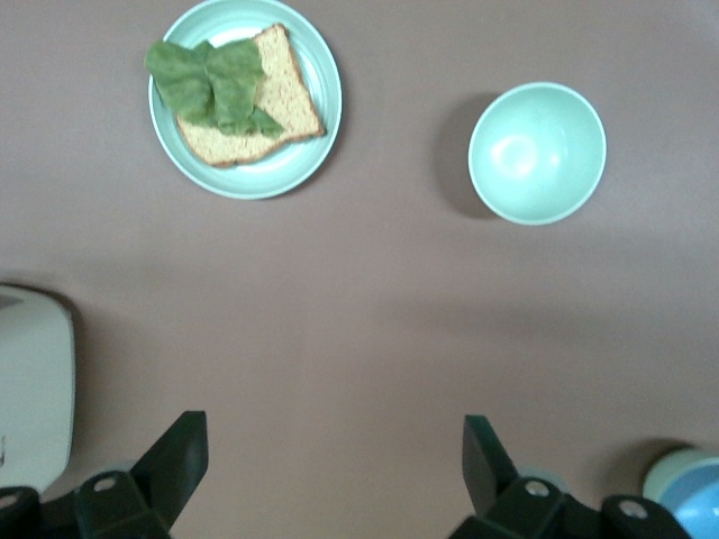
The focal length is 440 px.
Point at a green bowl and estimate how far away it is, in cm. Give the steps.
Pixel: (537, 145)
Opposite edges: (537, 82), (537, 224)
Apparent size = 224 - 82 = 142 px
True size ~ 13.7 cm
Distance from the camera = focal length * true size / apparent size = 440 * 13.7 / 142 = 42.5 cm
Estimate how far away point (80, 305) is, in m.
0.514
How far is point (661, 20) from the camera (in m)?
0.451
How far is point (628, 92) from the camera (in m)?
0.465
